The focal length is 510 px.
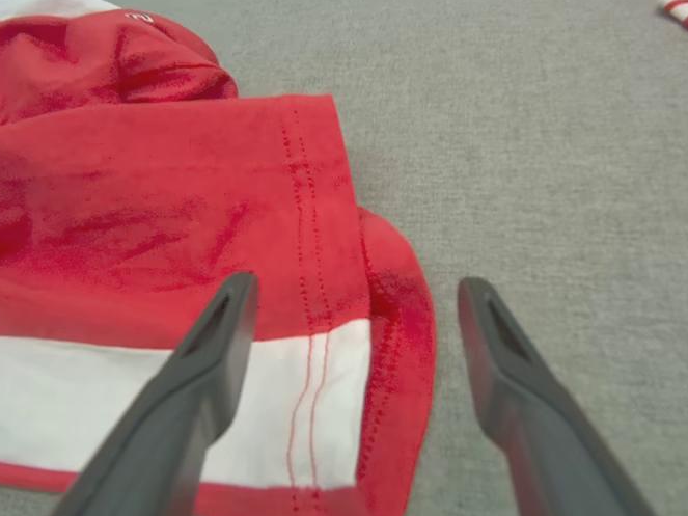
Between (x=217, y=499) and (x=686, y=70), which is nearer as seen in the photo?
(x=217, y=499)

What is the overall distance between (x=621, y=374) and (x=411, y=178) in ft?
0.299

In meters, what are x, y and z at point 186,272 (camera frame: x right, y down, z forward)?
(-0.046, 0.004, 0.151)

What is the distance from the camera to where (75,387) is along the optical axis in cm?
14.1

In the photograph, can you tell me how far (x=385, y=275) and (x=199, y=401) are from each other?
0.222 ft

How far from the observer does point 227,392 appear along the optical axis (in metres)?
0.086

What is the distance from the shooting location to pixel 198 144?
16.1 centimetres

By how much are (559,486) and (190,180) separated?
0.425ft

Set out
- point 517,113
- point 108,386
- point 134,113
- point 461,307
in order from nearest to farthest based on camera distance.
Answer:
point 461,307 → point 108,386 → point 134,113 → point 517,113

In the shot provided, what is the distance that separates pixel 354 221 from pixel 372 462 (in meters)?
0.063

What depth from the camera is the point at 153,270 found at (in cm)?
15.4

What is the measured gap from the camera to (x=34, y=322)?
0.491 ft

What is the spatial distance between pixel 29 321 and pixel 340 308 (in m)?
0.092

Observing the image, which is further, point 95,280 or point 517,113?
point 517,113

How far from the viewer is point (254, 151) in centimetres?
16.0

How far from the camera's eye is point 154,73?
0.180 meters

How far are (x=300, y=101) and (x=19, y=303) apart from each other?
0.105 m

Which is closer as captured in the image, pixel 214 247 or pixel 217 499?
pixel 217 499

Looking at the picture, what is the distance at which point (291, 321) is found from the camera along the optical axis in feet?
0.440

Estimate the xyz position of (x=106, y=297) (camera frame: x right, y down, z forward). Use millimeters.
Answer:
(-69, 11, 152)

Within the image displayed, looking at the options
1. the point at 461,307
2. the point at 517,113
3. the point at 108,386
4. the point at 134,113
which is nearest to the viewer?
the point at 461,307

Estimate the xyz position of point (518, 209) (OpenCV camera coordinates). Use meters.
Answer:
(0.056, -0.016, 0.161)

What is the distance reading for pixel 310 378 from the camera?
0.122m
